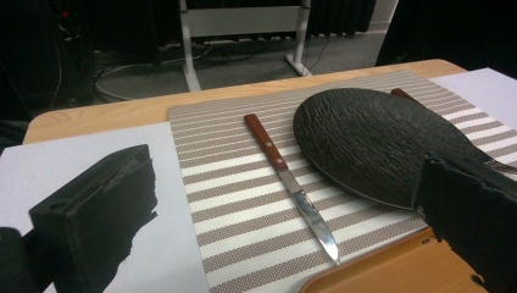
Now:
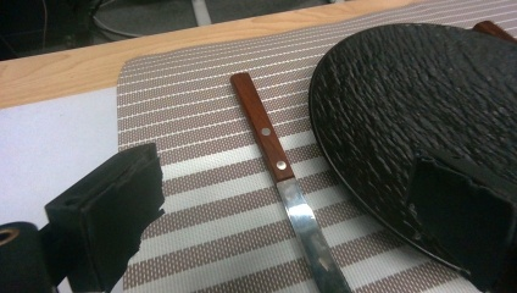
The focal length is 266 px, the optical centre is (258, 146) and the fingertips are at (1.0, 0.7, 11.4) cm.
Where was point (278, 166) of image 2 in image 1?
[278, 161]
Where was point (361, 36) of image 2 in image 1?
[322, 94]
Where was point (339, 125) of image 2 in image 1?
[311, 140]
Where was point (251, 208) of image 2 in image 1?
[262, 184]
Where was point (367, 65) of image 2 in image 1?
[326, 110]
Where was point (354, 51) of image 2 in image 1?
[318, 102]
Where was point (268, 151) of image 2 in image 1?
[271, 153]
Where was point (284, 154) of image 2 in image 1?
[281, 156]
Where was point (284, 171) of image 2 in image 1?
[282, 163]
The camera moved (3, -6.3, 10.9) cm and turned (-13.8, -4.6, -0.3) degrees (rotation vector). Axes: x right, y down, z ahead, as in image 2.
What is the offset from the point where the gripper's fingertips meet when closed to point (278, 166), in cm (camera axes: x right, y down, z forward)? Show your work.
Match in image 1: (278, 161)
Lens distortion: small
With the camera's turn undone = (278, 161) rotated by (13.8, 4.6, 0.3) degrees = (300, 96)
Disparity in y = 96 - 166 = -70 px
Pixels from centre = 96 - 146 = -50 px
Depth = (focal length × move down - pixels from centre × move ahead) / disparity = (266 × (-6.3) - (-50) × 10.9) / (-70) = (-1675.8 - (-545)) / (-70) = -1130.8 / (-70) = 16.2 cm
Right of the camera = (x - centre x) × depth / focal length = (278 - 258) × 16.2 / 266 = 1.2 cm
Down from the camera = (y - centre y) × depth / focal length = (166 - 146) × 16.2 / 266 = 1.2 cm
From the fingertips = (right, down, depth) - fingertips = (1.2, 1.2, 16.2) - (1.0, 0.7, 11.4) = (0.2, 0.5, 4.8) cm
Between the fingers? no
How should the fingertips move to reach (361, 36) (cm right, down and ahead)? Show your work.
Match in image 1: (322, 94)
Lens distortion: small
With the camera's turn undone = (322, 94) rotated by (13.8, 4.6, 0.3) degrees = (352, 21)
Disparity in y = 21 - 36 = -15 px
Pixels from centre = 21 - 146 = -125 px
Depth = (focal length × move down - pixels from centre × move ahead) / disparity = (266 × (-6.3) - (-125) × 10.9) / (-15) = (-1675.8 - (-1362.5)) / (-15) = -313.3 / (-15) = 20.9 cm
Right of the camera ≈ 8.1 cm
Down from the camera ≈ -8.8 cm
From the fingertips = (right, down, depth) - fingertips = (8.1, -8.8, 20.9) - (1.0, 0.7, 11.4) = (7.1, -9.5, 9.5) cm
Between the fingers? no
